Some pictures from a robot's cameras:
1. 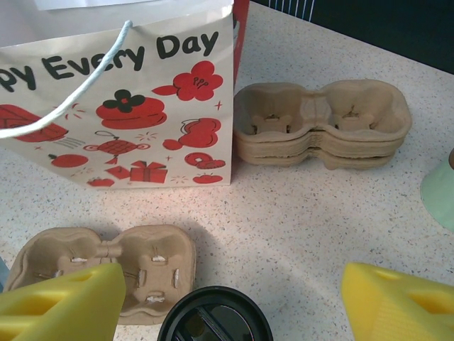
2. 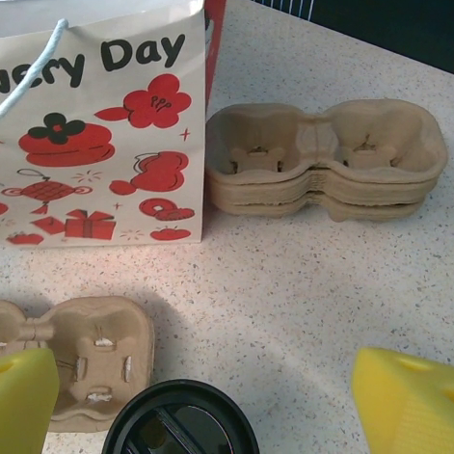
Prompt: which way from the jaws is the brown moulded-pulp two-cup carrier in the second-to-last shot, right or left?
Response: right

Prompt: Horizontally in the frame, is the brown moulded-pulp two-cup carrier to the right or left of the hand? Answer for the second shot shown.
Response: right

